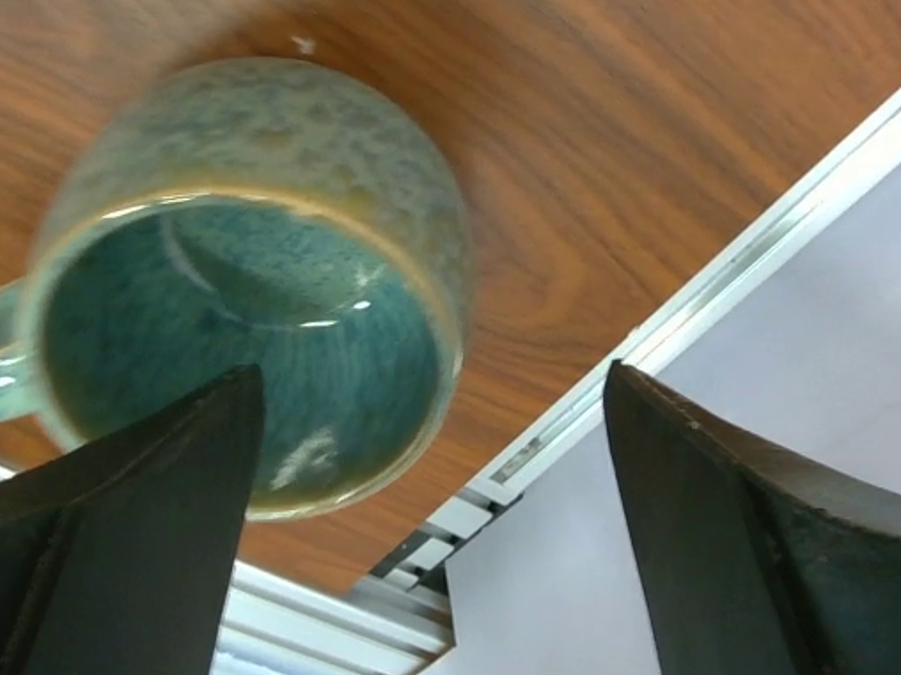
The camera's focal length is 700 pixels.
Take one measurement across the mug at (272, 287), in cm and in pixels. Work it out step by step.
Actual size ≈ 9.0 cm
Opposite edges: (46, 213), (464, 351)
Size in the image = √((464 − 46)² + (351 − 213)²) = 440 px
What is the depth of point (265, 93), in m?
0.15
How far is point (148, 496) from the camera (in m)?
0.09
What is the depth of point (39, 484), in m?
0.08
